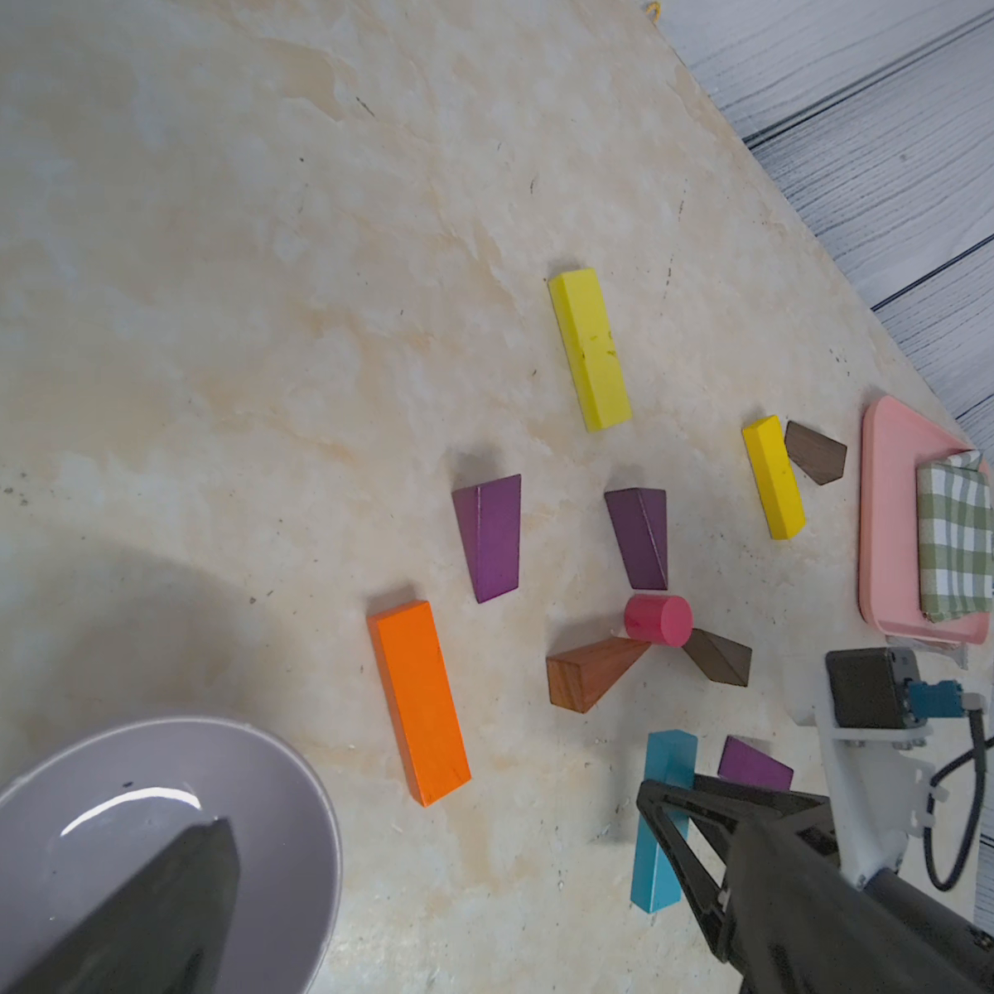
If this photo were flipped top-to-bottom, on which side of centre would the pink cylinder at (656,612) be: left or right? right
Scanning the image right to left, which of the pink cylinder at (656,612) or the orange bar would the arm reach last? the orange bar
